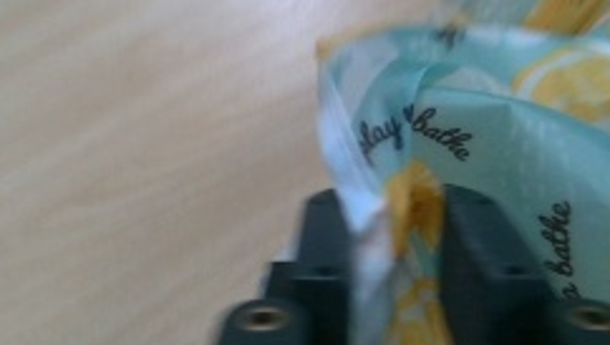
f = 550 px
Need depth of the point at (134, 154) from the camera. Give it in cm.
Estimated at 25.2 cm.
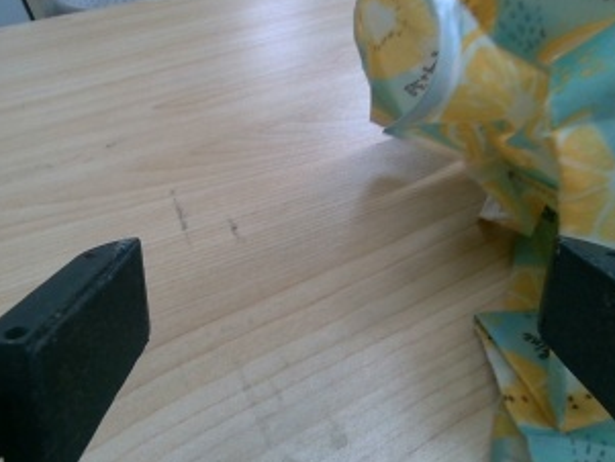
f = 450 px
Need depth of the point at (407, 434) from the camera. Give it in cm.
Estimated at 14.3 cm.
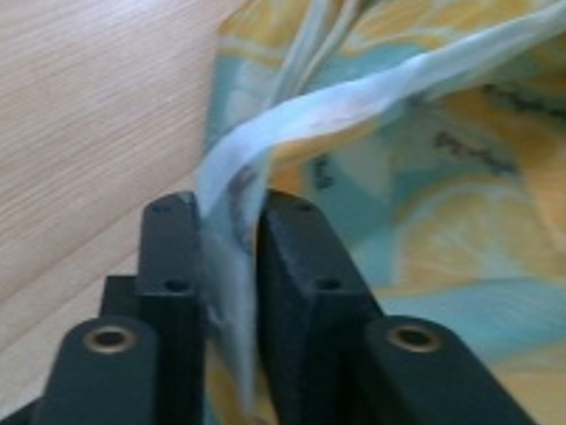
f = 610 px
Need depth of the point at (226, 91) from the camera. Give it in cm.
Estimated at 17.6 cm.
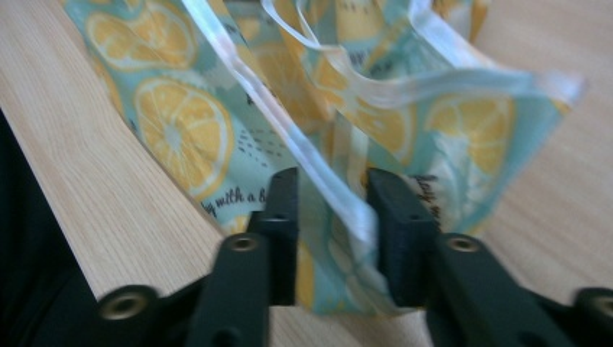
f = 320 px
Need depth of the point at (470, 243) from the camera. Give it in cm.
Estimated at 6.8 cm.
